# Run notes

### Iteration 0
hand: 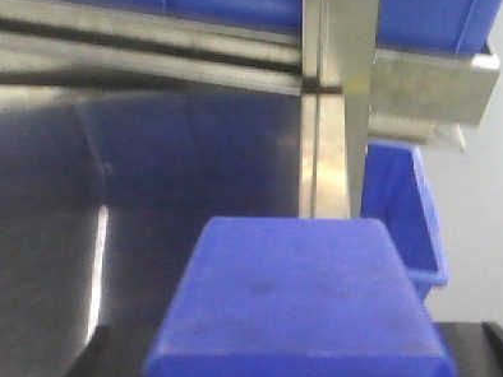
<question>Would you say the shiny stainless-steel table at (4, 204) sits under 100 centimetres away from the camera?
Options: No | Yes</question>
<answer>Yes</answer>
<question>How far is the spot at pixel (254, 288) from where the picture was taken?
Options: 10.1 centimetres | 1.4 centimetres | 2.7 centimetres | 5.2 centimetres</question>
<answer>10.1 centimetres</answer>

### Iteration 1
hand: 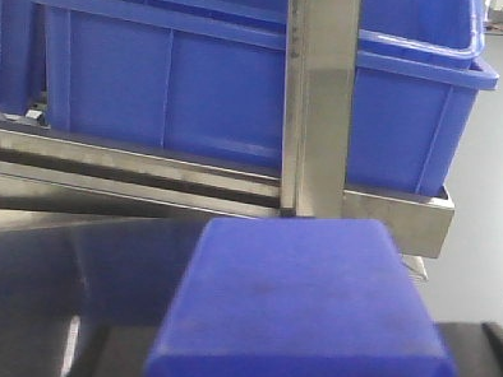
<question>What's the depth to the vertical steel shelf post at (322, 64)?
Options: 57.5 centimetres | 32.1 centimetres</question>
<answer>57.5 centimetres</answer>
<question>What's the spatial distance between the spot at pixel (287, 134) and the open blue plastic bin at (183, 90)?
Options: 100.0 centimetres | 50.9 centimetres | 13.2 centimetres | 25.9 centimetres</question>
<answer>13.2 centimetres</answer>
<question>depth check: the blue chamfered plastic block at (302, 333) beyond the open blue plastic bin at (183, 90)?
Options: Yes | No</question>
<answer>No</answer>
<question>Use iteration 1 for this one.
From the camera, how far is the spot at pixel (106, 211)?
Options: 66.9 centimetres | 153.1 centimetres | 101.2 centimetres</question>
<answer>66.9 centimetres</answer>
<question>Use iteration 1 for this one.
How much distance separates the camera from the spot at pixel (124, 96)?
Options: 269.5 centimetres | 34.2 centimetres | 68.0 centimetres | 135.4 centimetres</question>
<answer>68.0 centimetres</answer>

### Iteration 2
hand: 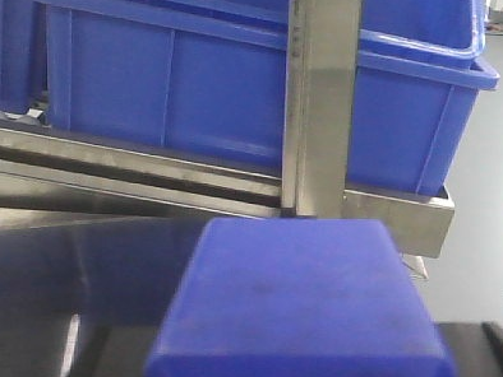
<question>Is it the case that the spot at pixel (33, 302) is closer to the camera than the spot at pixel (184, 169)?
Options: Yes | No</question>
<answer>Yes</answer>
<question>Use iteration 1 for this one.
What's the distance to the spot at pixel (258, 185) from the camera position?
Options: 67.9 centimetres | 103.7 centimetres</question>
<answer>67.9 centimetres</answer>
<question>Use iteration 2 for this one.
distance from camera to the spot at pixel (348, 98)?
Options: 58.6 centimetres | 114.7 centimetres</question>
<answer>58.6 centimetres</answer>
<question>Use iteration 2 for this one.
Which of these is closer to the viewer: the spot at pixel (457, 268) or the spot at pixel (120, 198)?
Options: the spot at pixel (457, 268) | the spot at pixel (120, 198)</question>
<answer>the spot at pixel (120, 198)</answer>
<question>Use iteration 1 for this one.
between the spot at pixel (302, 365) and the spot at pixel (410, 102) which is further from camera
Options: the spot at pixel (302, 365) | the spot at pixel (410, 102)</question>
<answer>the spot at pixel (410, 102)</answer>
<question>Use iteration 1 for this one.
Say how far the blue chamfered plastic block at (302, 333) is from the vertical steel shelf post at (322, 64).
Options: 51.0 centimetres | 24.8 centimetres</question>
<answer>51.0 centimetres</answer>
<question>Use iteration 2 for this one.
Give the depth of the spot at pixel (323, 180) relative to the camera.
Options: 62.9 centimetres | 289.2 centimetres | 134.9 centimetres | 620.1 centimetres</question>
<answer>62.9 centimetres</answer>
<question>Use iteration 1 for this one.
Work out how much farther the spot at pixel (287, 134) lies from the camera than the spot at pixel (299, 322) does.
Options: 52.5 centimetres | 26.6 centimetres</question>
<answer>52.5 centimetres</answer>
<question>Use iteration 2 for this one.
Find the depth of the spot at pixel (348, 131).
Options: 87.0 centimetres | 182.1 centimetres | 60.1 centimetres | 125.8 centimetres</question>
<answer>60.1 centimetres</answer>
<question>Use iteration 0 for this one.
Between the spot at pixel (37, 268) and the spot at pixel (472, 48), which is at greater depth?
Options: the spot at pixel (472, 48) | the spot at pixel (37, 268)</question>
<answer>the spot at pixel (472, 48)</answer>
